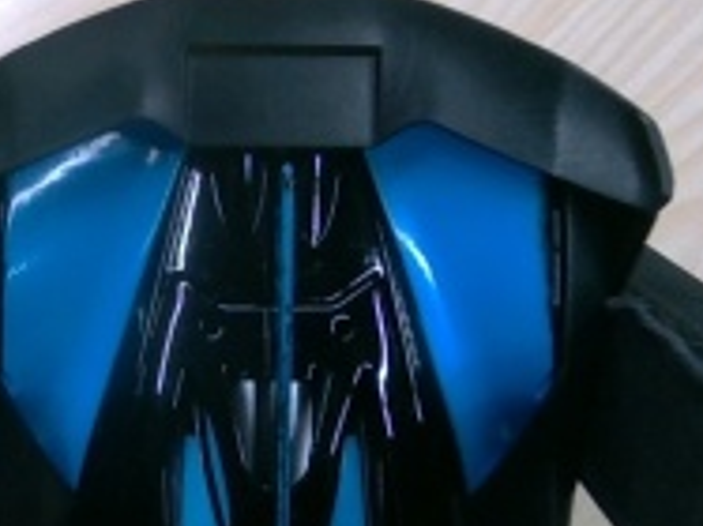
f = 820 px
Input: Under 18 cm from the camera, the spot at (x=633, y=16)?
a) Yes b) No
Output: b
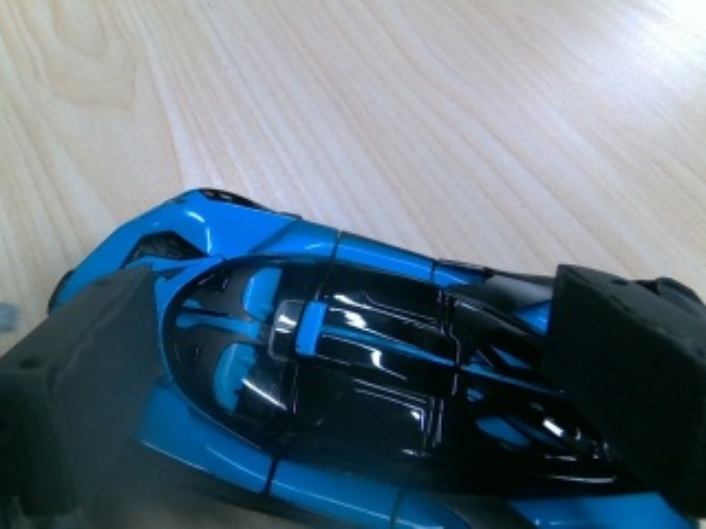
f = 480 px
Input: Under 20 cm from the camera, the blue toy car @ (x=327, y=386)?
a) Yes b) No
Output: a
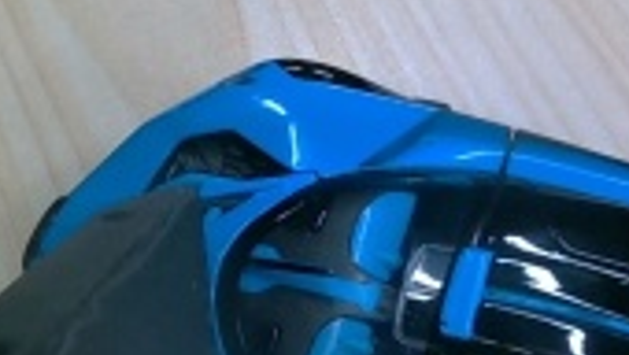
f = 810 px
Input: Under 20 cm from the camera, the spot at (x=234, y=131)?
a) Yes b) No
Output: a
